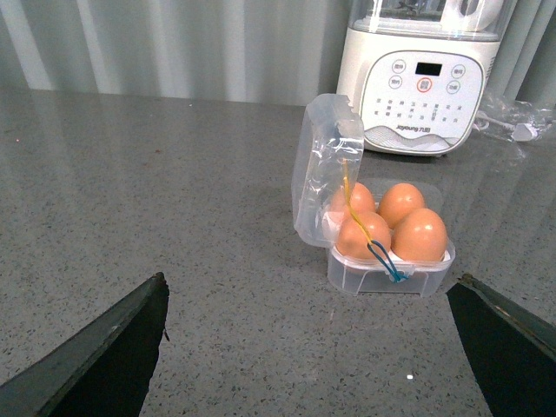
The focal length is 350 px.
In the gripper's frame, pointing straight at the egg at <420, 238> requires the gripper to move down.
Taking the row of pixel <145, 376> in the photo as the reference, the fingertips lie above it.
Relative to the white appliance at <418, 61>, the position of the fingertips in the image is lower.
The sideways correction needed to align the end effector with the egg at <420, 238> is 99 millimetres to the right.
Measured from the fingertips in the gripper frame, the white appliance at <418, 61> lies 170 millimetres to the right, 19 millimetres up and 396 millimetres forward.
